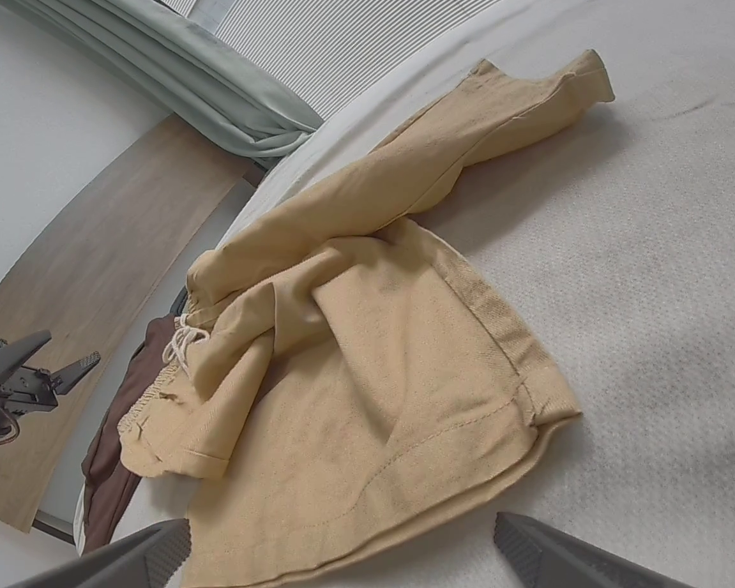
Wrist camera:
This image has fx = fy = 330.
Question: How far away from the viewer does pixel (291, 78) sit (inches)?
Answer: 44.7 in or so.

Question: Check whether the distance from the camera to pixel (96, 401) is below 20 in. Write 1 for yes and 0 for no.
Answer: 0

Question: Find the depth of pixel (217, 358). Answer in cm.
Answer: Somewhere near 22.9 cm.

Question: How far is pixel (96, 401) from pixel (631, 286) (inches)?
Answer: Close to 41.0 in.

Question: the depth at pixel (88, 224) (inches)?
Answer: Its depth is about 32.0 in.

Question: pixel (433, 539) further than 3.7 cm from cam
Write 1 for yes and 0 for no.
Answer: 1

